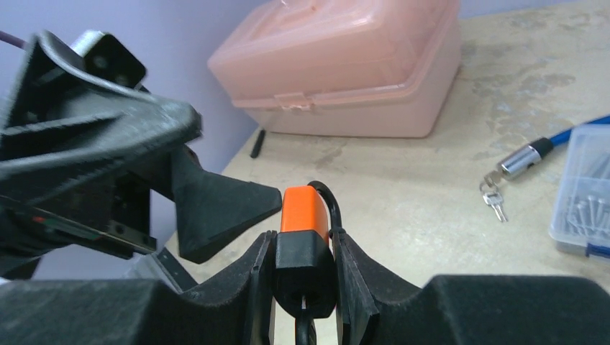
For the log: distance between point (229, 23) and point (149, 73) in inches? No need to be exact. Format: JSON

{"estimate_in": 9}

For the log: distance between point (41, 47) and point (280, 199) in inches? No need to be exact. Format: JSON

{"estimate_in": 6}

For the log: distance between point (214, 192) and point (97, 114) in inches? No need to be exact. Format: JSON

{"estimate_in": 3}

